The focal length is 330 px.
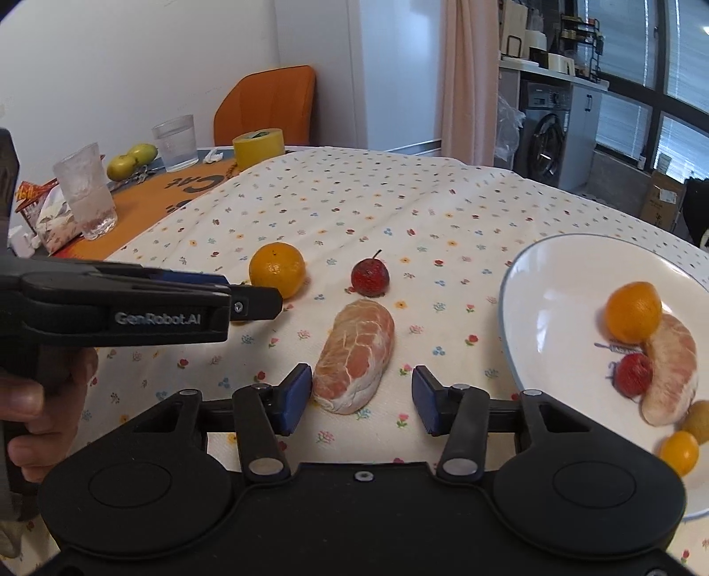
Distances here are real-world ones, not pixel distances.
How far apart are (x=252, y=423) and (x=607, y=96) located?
9.490 ft

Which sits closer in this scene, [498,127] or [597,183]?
[498,127]

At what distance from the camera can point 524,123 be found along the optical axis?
49.69 inches

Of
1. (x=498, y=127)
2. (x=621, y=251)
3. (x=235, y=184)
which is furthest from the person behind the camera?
(x=498, y=127)

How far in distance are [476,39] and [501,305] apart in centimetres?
114.3

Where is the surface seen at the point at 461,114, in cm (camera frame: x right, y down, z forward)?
(33.9, -62.5, 100.3)

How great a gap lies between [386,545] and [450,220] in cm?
29.2

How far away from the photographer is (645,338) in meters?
0.15

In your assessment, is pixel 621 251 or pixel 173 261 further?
pixel 173 261

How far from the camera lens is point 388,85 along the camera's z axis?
838mm

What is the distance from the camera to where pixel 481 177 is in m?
0.37

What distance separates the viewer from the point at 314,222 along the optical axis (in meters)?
0.31

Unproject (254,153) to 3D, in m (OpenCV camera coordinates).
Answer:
(-0.164, -0.208, 0.443)

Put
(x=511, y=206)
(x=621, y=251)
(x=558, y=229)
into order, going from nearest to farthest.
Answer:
1. (x=621, y=251)
2. (x=558, y=229)
3. (x=511, y=206)

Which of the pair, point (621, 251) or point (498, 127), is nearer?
point (621, 251)

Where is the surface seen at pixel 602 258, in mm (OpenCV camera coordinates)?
(175, -26, 197)

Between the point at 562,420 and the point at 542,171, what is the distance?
6.164 feet

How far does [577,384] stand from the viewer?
0.495 feet

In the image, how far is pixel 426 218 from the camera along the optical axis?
0.30 meters

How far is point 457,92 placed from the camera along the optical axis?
0.95 metres

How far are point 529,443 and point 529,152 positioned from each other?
171.1 centimetres

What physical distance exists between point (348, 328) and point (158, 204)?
408 millimetres

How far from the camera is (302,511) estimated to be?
0.05 m
